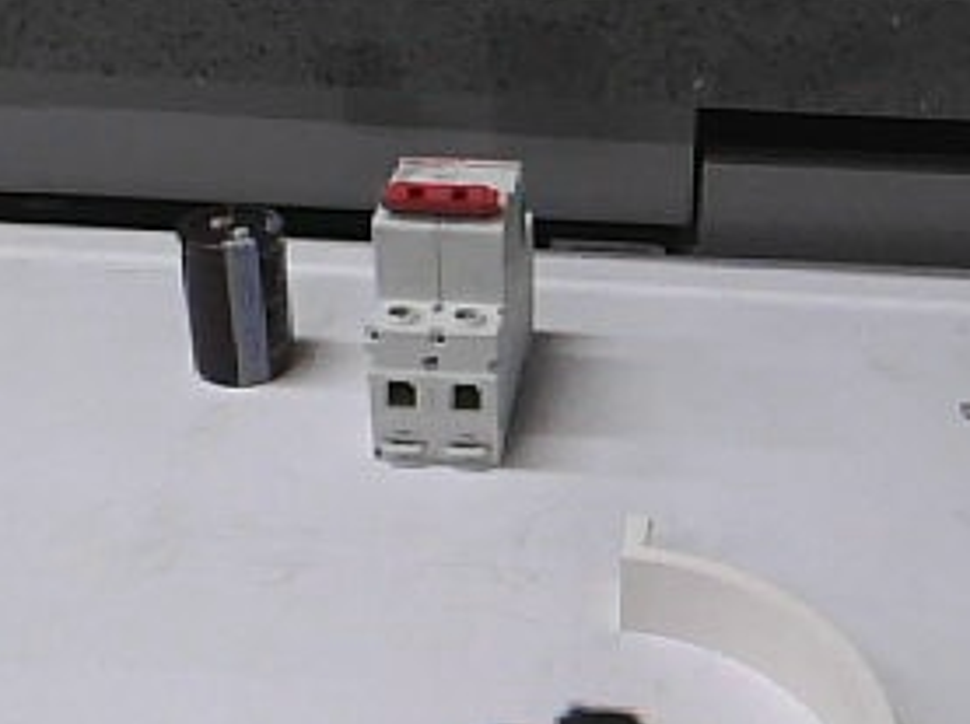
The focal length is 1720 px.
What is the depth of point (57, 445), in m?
0.477
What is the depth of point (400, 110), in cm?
56.4
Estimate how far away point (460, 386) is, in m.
0.452
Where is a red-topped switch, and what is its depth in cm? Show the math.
Pixel: (453, 320)
Opposite edges: (443, 462), (457, 158)
Size in the image = √((457 − 443)² + (462 − 158)²) = 304 px
Real size ≈ 8.2 cm
Depth = focal length × real size / size in the image = 1720 × 8.2 / 304 = 46.4 cm
